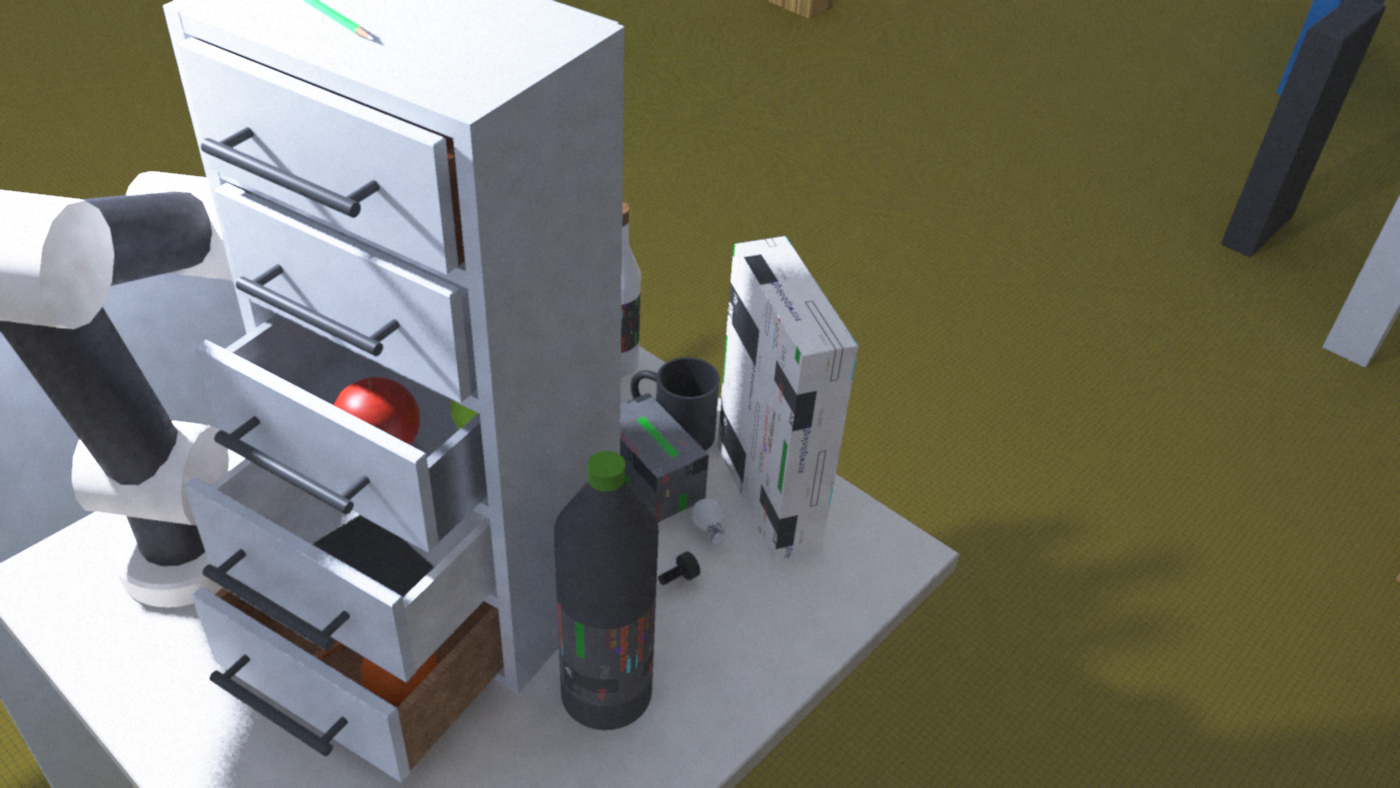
Seen from the camera, of the point at [814, 36] and the bolt at [682, 569] the further one is the point at [814, 36].
Seen from the camera, of the bulb at [709, 519] and the bottle at [606, 598] the further one is the bulb.
Seen from the camera, of the mug at [686, 384] and the point at [1381, 719] the further one is the point at [1381, 719].
